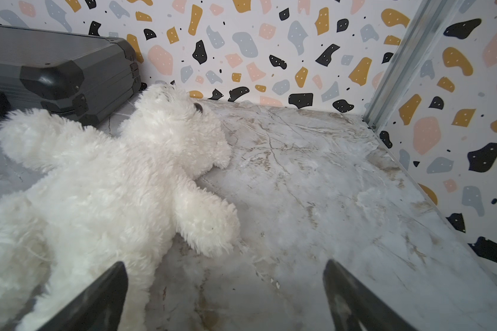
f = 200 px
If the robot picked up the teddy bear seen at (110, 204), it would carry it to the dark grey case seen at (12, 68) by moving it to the left in the frame.
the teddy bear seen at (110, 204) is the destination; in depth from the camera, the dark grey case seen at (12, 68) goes closer
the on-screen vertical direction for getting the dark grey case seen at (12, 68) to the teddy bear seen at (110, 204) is down
